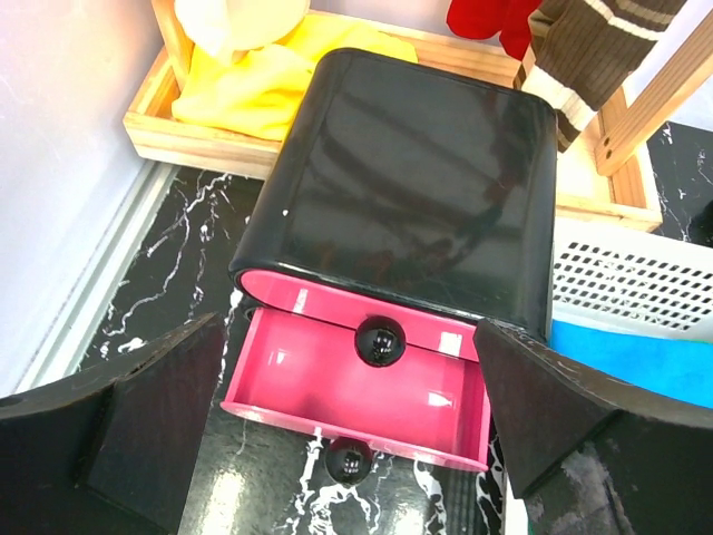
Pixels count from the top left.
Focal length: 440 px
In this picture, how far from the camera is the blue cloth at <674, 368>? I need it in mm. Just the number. 334
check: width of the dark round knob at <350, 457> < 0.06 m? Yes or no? yes
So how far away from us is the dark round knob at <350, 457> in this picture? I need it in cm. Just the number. 26.9
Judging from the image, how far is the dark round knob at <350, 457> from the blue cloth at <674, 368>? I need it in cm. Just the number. 26.3
